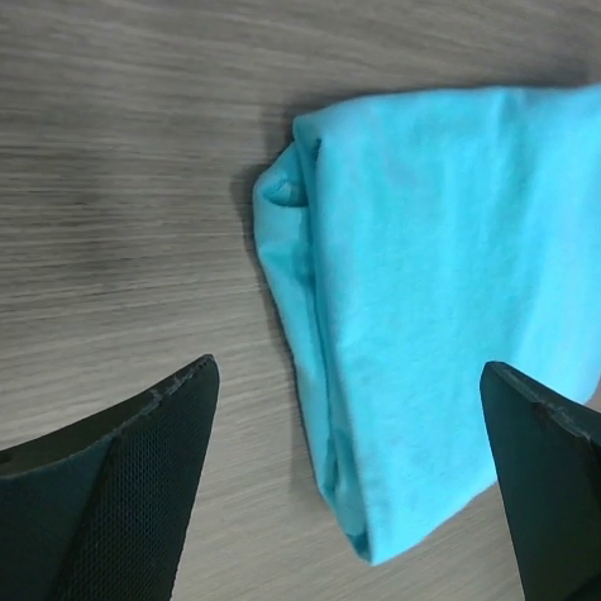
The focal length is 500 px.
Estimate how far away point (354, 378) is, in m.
0.22
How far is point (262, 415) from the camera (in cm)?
22.4
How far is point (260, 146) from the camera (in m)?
0.19
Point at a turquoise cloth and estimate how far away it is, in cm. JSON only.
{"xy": [434, 227], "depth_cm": 22.4}
